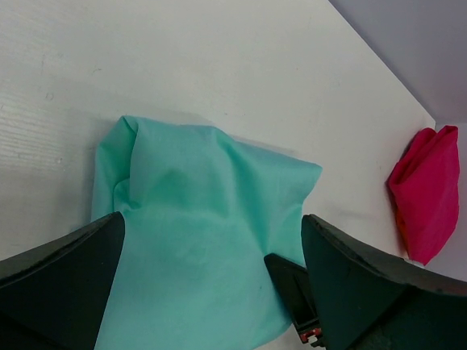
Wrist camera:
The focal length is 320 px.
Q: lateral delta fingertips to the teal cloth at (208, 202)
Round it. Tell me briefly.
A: From here, 1 centimeter left.
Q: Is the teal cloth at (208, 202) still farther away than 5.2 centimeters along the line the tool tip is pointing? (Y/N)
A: Y
